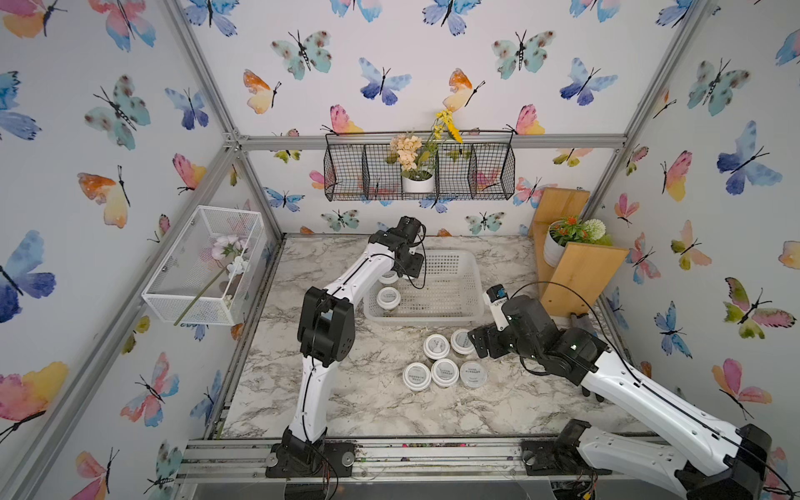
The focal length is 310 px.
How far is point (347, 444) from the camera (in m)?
0.772
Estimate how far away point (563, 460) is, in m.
0.664
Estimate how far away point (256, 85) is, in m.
0.853
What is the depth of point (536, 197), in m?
1.126
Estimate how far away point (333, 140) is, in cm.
95.4
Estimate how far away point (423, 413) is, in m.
0.824
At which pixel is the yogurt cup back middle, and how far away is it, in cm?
(435, 346), 87.1 cm
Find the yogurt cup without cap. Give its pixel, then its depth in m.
(473, 374), 0.838 m
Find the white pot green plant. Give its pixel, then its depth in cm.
(559, 232), 94.3 cm
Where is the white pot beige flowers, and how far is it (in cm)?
(416, 156), 84.1 cm
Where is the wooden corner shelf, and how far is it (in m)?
(582, 275), 0.858 m
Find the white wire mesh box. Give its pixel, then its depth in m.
(214, 265), 0.750 m
